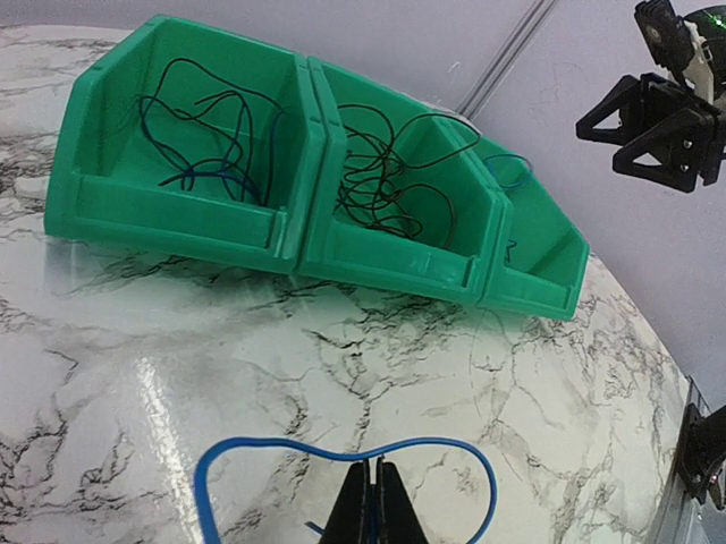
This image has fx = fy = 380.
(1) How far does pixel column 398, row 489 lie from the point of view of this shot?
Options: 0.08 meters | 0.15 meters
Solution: 0.08 meters
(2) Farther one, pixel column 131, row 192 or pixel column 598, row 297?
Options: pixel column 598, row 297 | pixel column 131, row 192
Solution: pixel column 598, row 297
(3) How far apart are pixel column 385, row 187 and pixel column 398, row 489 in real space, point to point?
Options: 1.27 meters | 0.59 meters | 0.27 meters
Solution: 0.27 meters
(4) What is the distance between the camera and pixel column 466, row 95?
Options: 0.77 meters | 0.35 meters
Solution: 0.77 meters
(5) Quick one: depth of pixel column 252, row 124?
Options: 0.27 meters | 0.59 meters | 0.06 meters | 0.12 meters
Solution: 0.27 meters
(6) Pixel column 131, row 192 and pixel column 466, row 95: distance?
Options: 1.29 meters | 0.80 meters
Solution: 0.80 meters
